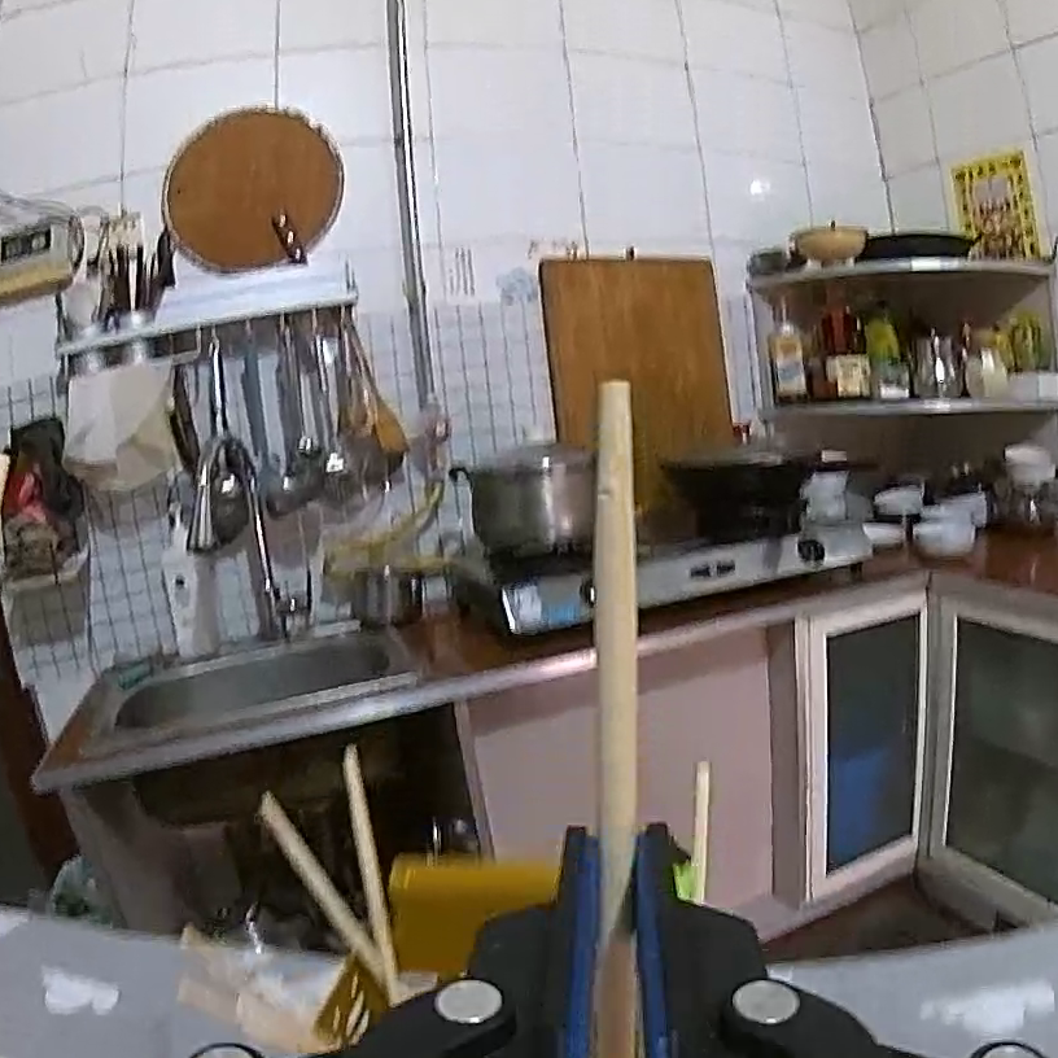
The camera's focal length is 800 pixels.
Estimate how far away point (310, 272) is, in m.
1.356
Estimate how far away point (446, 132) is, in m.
1.430
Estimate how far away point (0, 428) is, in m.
1.179
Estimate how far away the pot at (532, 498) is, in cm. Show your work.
Actual span ≈ 18.0 cm
Edge pixels: (523, 446), (523, 555)
Span in the image = 555 - 446 = 109 px
Depth = focal length × actual span / span in the image = 800 × 18.0 / 109 = 132.1 cm
